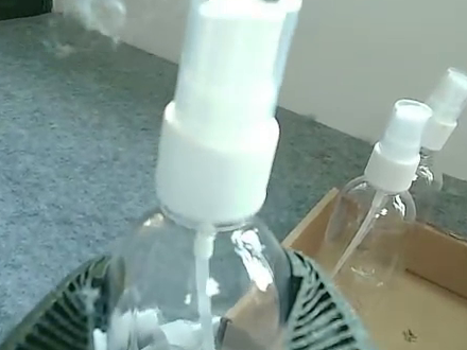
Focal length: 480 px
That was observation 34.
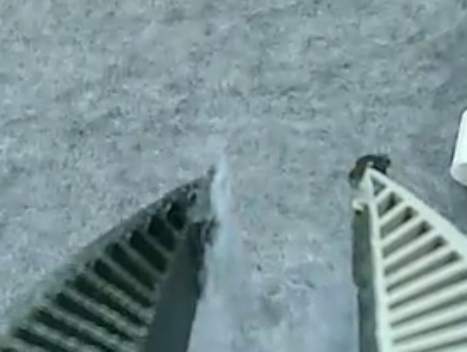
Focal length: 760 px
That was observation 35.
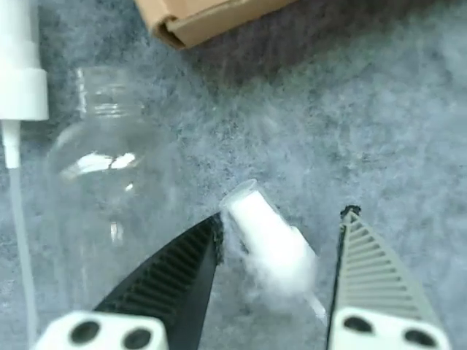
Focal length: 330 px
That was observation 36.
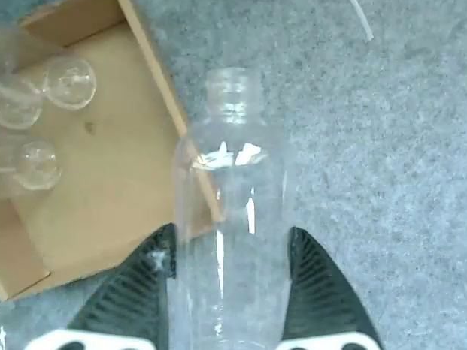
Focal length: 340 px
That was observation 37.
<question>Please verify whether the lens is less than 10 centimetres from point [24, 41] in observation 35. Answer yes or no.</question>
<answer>no</answer>
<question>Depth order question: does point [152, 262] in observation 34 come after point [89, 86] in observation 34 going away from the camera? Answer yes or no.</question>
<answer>no</answer>
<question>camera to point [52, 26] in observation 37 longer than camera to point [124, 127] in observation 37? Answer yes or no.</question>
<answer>no</answer>
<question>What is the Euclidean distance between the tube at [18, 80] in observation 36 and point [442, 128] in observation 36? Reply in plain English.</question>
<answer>Estimated: 15.1 centimetres.</answer>
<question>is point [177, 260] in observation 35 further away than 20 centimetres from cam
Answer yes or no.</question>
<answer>no</answer>
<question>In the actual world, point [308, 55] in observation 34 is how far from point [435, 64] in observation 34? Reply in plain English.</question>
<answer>It comes to 12.3 centimetres.</answer>
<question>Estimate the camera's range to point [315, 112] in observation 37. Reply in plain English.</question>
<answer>Point [315, 112] in observation 37 sits about 23.7 centimetres away.</answer>
